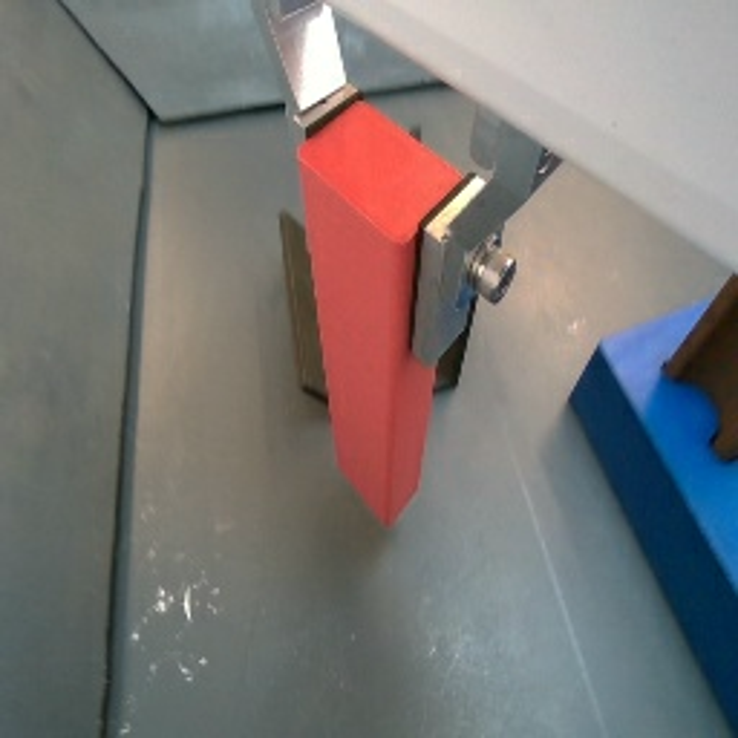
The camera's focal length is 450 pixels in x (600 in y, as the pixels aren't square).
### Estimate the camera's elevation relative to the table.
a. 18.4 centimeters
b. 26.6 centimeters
b

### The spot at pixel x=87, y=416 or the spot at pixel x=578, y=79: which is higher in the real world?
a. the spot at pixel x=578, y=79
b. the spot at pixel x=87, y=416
a

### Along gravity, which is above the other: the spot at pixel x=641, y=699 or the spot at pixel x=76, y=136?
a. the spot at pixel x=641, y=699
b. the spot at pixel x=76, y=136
b

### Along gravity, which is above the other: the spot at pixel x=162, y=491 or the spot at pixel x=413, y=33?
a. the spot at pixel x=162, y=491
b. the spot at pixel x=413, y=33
b

